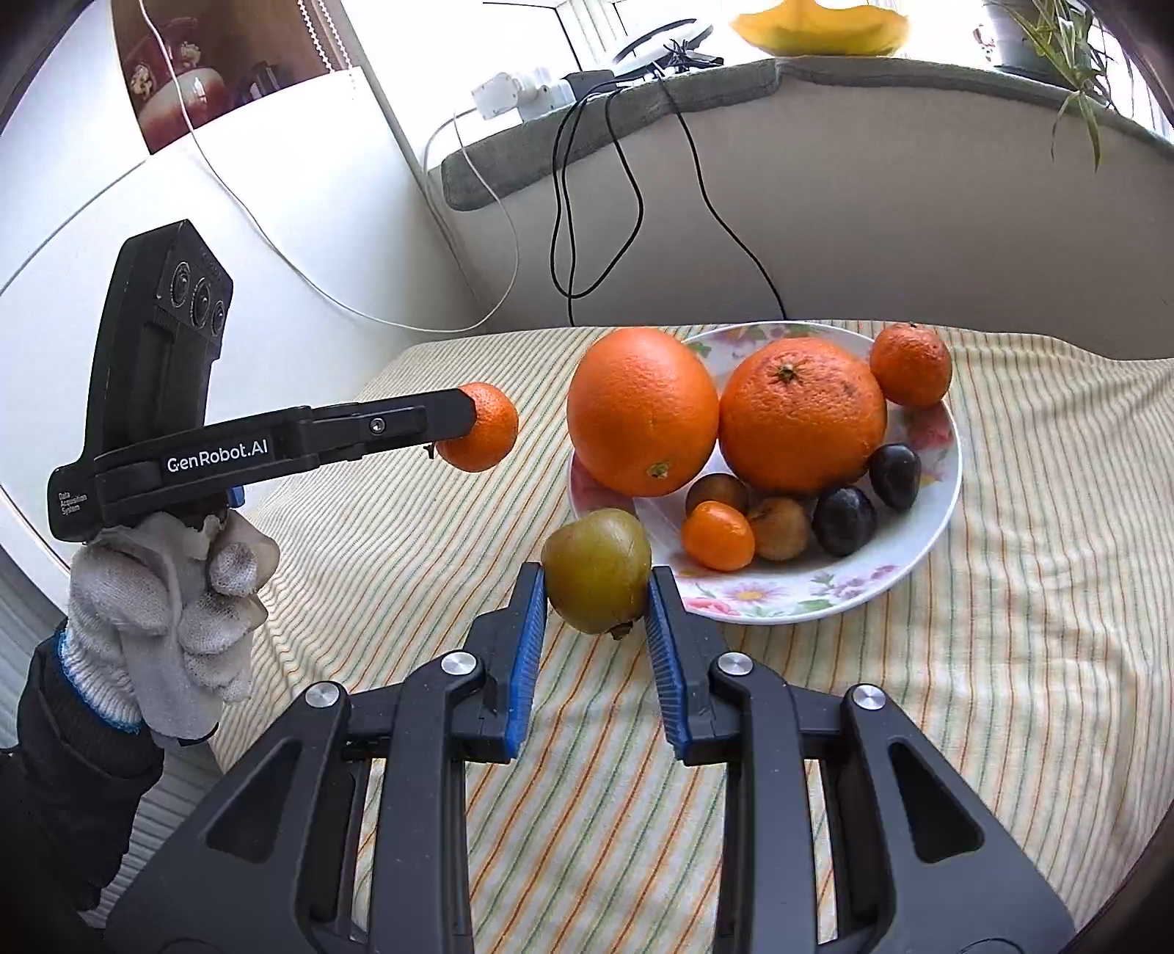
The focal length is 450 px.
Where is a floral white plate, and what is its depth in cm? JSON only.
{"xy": [817, 584], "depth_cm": 13.6}
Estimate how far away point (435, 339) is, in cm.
56.7
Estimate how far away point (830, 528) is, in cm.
14.5
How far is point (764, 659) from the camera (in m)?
0.145
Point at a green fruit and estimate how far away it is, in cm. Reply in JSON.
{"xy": [596, 561], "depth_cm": 10.9}
